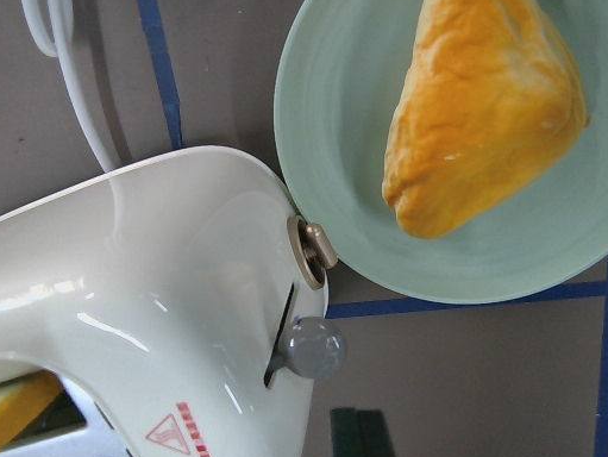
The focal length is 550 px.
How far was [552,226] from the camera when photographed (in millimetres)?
296

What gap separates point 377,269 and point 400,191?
53 mm

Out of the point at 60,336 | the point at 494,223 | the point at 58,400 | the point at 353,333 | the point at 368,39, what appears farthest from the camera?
the point at 353,333

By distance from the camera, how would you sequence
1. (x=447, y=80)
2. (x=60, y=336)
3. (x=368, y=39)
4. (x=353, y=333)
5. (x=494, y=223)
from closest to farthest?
(x=60, y=336) < (x=447, y=80) < (x=368, y=39) < (x=494, y=223) < (x=353, y=333)

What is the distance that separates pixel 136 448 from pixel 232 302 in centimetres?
5.8

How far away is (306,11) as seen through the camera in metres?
0.255

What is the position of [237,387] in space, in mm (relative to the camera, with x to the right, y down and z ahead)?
(-22, 52, 178)

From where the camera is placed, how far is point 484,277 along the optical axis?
30.6 cm

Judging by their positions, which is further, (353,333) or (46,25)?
(353,333)

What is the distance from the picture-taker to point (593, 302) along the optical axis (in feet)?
1.057

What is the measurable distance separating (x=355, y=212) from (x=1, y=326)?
0.187 meters

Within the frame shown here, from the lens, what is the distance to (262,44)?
28.7 centimetres

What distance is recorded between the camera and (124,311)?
169 mm

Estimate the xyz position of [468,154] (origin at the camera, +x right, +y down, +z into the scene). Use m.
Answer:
(0.075, -0.034, 0.250)

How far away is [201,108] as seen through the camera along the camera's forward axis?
0.995ft

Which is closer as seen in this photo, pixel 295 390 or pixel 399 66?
pixel 295 390

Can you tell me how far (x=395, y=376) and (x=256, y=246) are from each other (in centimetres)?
17.4

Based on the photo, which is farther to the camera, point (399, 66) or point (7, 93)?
point (7, 93)

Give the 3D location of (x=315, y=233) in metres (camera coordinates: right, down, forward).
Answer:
(0.006, 0.003, 0.273)

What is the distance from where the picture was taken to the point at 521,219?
300 mm

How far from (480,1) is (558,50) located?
0.144ft

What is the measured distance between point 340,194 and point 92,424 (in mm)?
171

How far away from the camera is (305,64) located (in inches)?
10.74
